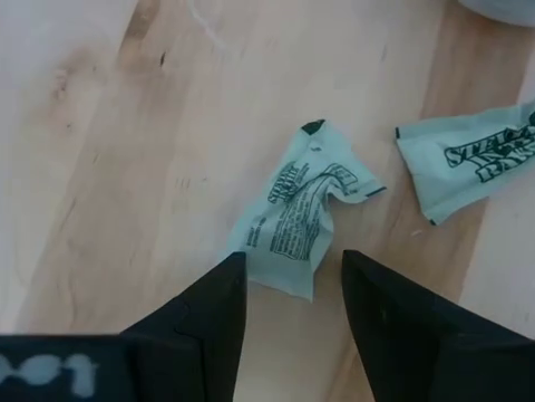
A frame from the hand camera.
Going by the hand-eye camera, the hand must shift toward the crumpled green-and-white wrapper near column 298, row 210 up.
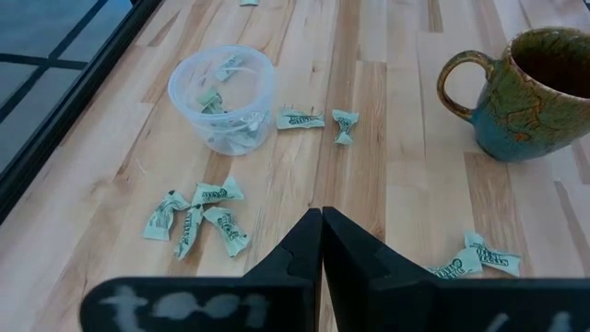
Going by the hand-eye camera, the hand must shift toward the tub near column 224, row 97 up.
